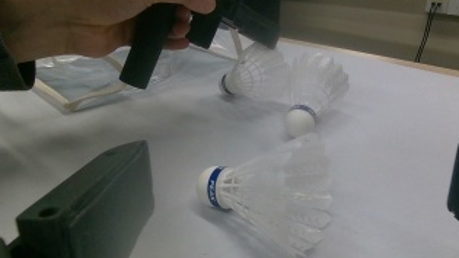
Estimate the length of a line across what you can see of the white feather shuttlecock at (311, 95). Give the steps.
True size ≈ 4.9 cm
Edge pixels: (290, 93), (340, 98)
Apparent size = sqrt((340 - 290)^2 + (98 - 93)^2) = 50 px
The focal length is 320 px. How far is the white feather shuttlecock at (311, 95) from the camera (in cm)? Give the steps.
Distance from the camera = focal length * true size / apparent size = 320 * 4.9 / 50 = 31.4 cm
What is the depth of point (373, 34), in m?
1.528
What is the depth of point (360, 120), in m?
0.309
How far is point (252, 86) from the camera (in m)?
0.318
